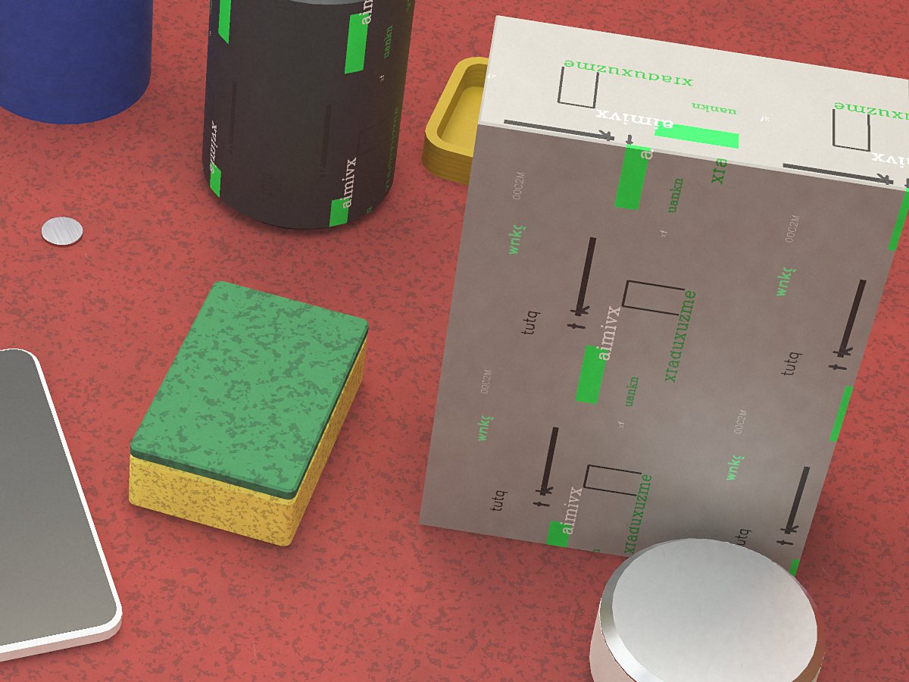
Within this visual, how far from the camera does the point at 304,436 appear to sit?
0.98 meters

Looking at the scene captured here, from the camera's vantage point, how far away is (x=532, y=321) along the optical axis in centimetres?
91.3

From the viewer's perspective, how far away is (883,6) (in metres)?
1.29

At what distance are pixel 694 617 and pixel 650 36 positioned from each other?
0.41 meters

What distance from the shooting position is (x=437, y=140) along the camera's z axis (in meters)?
1.14

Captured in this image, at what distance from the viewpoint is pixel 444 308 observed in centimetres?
108.8

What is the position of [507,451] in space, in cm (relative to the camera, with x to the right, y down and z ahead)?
(2.0, 4.2, 96.0)

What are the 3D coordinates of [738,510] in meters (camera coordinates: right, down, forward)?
(0.110, 0.065, 0.968)

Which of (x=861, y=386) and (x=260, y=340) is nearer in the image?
(x=260, y=340)

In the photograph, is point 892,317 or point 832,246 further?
point 892,317

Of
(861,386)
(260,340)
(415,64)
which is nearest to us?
(260,340)

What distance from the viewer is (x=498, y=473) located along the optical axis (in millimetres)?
970

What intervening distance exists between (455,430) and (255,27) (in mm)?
201

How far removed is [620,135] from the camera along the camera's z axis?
85.7cm

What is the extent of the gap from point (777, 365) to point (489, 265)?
113 mm

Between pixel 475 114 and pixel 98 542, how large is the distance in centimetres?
32.3

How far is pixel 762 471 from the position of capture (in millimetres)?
953
